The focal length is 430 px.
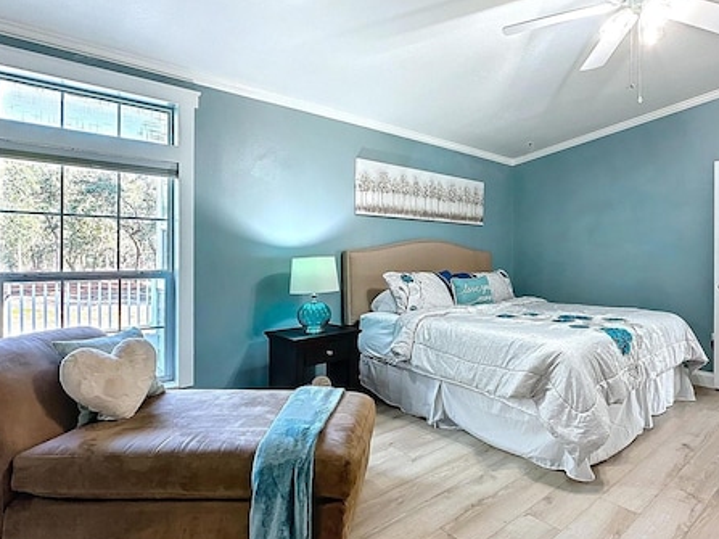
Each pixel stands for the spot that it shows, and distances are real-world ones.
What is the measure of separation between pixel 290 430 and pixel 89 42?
260 cm

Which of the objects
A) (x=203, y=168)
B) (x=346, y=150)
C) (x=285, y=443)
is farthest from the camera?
(x=346, y=150)

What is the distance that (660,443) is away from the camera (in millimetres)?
2603

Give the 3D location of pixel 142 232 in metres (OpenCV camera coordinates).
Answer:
(-1.43, -0.26, 3.14)

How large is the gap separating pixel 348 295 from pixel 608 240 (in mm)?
2951

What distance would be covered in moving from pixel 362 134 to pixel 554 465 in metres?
3.09

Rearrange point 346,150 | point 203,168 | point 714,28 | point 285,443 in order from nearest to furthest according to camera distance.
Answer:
1. point 285,443
2. point 714,28
3. point 203,168
4. point 346,150

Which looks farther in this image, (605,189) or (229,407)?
(605,189)

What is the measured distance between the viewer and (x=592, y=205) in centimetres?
458

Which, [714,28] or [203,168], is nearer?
[714,28]

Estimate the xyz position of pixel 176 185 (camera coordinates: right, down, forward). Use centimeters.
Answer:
(-123, -59, 316)

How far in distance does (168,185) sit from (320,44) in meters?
1.43

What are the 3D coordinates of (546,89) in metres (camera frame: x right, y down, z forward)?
(1.65, -1.59, 3.54)

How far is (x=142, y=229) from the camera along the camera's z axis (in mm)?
3144

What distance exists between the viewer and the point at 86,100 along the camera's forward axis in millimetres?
2920

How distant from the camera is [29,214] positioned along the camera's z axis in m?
2.80

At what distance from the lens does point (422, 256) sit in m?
4.42

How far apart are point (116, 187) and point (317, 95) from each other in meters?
1.59

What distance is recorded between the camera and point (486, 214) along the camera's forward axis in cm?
515

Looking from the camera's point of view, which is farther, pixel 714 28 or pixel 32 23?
pixel 32 23

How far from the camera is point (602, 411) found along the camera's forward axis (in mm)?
2218

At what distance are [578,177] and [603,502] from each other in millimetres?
3743

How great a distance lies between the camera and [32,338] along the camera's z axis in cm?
225
